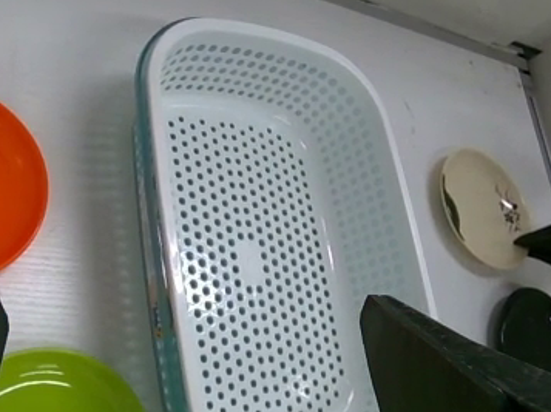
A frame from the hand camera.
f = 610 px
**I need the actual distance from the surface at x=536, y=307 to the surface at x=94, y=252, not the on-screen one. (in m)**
0.527 metres

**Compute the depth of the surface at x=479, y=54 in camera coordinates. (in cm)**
88.3 centimetres

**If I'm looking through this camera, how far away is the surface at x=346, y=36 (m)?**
0.721 metres

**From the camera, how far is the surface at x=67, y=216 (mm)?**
442 millimetres

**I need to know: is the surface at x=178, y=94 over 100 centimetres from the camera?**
nope

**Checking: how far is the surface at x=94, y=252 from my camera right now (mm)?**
445 millimetres

